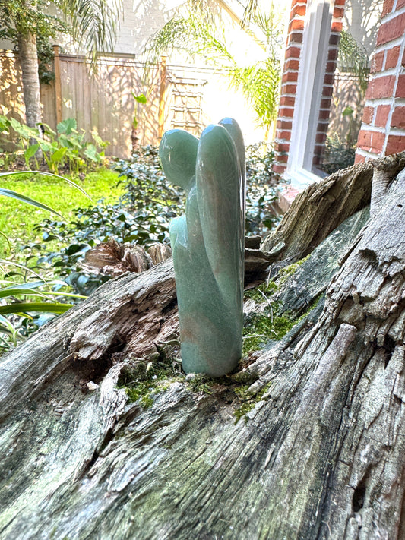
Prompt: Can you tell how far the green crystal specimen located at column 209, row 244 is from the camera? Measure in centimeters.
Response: 24.2 centimeters

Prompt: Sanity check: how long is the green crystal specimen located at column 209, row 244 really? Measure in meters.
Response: 0.115 meters

